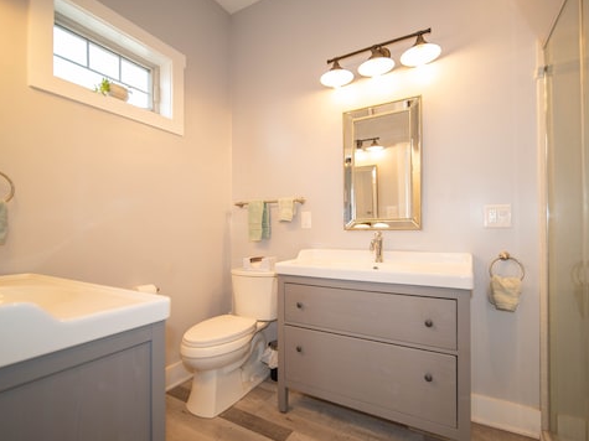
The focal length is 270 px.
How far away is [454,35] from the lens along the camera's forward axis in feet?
5.11

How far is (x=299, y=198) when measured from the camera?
203 cm

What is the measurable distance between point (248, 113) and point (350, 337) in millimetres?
1901

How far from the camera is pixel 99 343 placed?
0.68 m

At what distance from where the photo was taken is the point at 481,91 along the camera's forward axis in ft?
4.87

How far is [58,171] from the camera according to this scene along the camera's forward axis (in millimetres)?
1467

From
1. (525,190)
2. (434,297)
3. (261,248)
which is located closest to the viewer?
(434,297)

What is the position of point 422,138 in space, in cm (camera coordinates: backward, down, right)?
(-164, -50, 79)

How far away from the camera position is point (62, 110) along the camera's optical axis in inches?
58.6

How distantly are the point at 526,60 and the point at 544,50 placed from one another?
0.09 metres

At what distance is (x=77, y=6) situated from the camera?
5.10 ft

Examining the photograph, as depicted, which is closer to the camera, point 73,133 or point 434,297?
point 434,297

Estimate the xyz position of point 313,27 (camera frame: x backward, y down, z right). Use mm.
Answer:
(-2057, -1407, 152)

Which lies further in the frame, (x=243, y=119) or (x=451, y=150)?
(x=243, y=119)

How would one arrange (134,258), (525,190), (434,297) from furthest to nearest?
(134,258) > (525,190) > (434,297)

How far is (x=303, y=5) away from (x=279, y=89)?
2.04 feet

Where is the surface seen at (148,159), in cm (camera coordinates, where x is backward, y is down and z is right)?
(-184, -39, -92)

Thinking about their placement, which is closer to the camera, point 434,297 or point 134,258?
point 434,297

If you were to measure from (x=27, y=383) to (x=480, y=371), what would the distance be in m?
1.86

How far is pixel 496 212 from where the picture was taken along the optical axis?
1.42m

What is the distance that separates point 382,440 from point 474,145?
64.4 inches

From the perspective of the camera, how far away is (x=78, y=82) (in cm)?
165

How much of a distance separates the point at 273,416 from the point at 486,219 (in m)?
1.62
